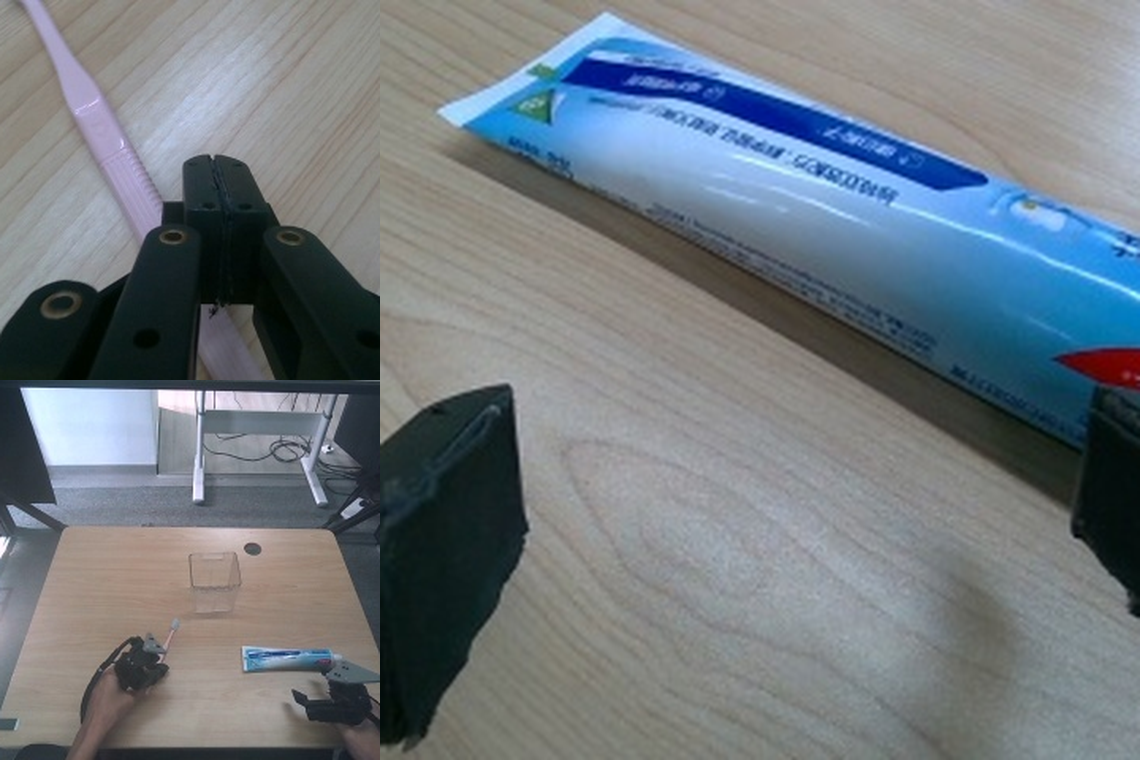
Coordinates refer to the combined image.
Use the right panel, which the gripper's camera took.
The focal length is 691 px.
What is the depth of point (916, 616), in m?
0.117
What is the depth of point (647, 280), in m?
0.154
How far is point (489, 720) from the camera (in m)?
0.108
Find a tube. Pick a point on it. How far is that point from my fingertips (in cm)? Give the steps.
Where the fingertips would meet: at (791, 419), depth ≈ 11.2 cm
Tube: at (907, 238), depth ≈ 12.3 cm
Ahead = object depth - fingertip depth = 12.3 - 11.2 = 1.1 cm
Right of the fingertips ≈ 2.2 cm
Down from the fingertips ≈ -3.2 cm
Distance = √(ahead² + right² + down²) = √(1.1² + 2.2² + (-3.2)²) = 4.0 cm
